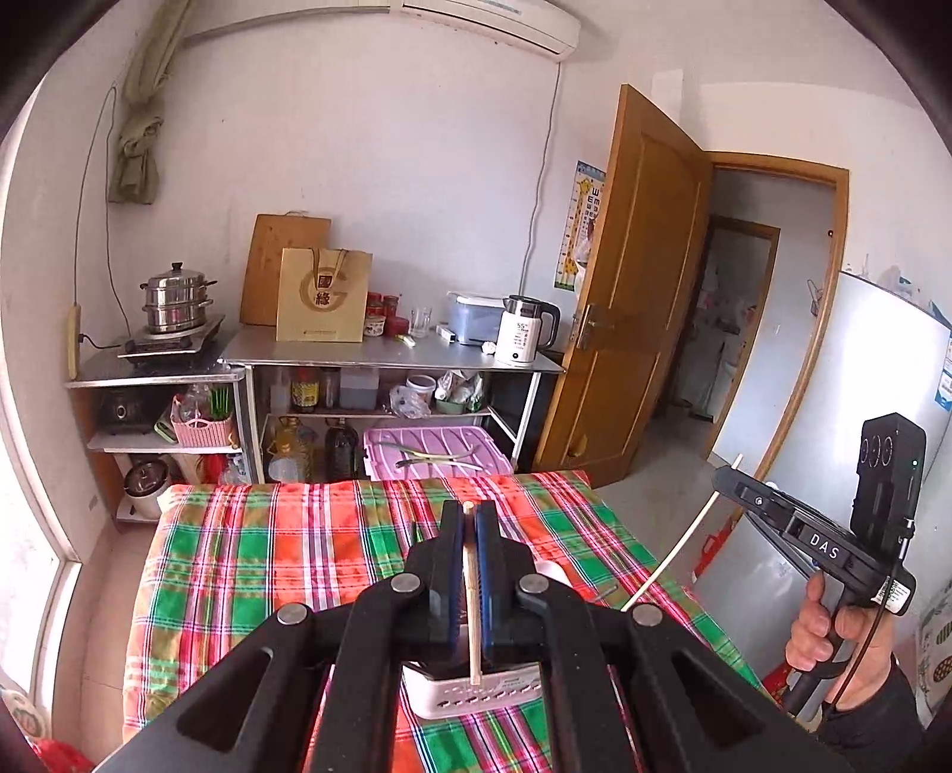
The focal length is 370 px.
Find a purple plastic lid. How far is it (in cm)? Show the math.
Location: (404, 440)
Endpoints: (365, 453), (498, 448)
Apparent size = √((498 - 365)² + (453 - 448)²) = 133 px
Actual size ≈ 54.3 cm
Distance = focal length × actual size / apparent size = 370 × 54.3 / 133 = 151.1 cm
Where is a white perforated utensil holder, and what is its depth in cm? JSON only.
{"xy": [476, 693], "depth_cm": 26.4}
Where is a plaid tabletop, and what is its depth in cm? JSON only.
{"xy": [268, 553], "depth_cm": 41.4}
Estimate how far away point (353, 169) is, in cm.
115.1
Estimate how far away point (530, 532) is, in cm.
56.9
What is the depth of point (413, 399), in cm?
152.9
